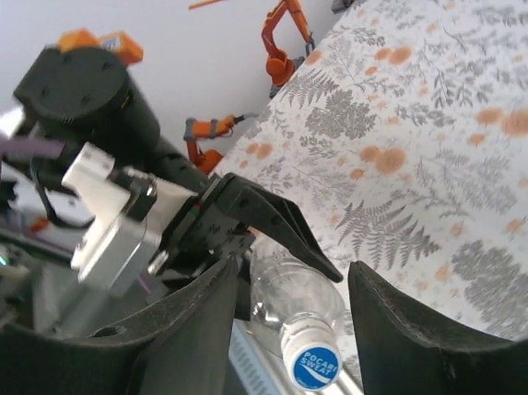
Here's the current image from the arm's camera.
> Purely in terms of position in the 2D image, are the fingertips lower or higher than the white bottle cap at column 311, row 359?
higher
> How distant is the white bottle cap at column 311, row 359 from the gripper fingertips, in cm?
6.7 centimeters
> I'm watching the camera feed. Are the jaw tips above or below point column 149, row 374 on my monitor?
above
